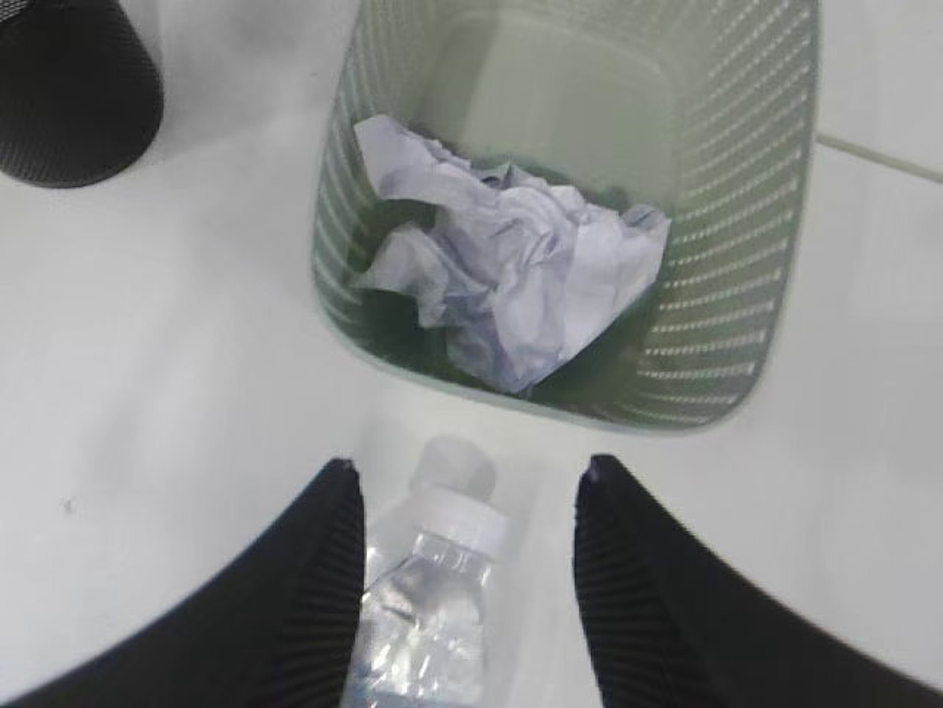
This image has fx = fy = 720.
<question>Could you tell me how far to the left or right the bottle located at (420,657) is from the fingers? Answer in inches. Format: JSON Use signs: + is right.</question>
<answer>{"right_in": -0.6}</answer>
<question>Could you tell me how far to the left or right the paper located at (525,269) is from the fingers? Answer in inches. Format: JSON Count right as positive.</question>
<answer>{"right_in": 0.9}</answer>
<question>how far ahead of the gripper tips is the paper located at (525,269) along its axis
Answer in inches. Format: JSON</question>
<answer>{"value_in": 5.4}</answer>
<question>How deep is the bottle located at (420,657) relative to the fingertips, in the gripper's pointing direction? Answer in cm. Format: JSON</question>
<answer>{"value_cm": 7.1}</answer>
